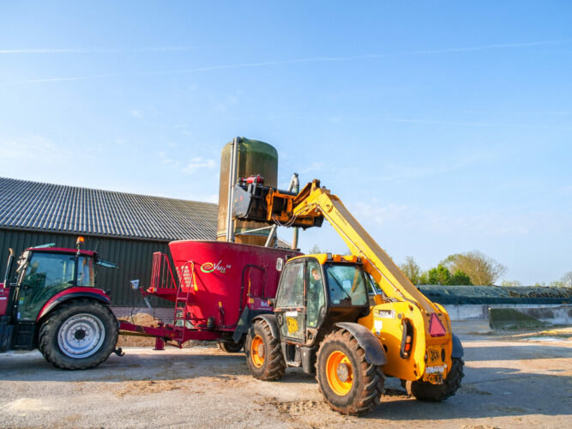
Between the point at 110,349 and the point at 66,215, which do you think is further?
the point at 66,215

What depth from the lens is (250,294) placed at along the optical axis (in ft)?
31.0

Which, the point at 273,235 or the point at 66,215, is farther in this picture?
the point at 66,215

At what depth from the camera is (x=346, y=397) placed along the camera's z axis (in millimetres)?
5062

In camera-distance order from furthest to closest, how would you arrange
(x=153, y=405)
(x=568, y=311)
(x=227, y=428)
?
(x=568, y=311), (x=153, y=405), (x=227, y=428)

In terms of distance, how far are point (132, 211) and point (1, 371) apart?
36.3 feet

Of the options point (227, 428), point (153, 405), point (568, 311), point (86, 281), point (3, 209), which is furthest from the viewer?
point (568, 311)

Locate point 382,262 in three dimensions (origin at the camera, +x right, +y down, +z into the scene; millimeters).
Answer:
(1350, 669, 5926)

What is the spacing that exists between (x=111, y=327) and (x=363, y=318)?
16.1ft

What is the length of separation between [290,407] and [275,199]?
12.2 ft

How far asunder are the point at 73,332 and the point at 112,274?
7.16 metres

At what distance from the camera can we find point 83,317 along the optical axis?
7.90 meters

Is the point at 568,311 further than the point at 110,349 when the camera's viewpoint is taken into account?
Yes

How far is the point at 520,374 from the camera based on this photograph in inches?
321

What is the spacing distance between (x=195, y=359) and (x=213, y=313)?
1239mm

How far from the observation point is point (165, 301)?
50.8 feet

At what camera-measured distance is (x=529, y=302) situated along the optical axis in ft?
86.3

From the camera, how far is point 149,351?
10.6 metres

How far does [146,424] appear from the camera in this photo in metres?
4.66

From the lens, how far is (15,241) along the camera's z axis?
13438 millimetres

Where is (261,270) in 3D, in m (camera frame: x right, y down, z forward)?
(-0.57, 1.29, 9.70)

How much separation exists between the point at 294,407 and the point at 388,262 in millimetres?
2315

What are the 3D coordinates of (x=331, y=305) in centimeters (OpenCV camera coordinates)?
(62, 124, 579)
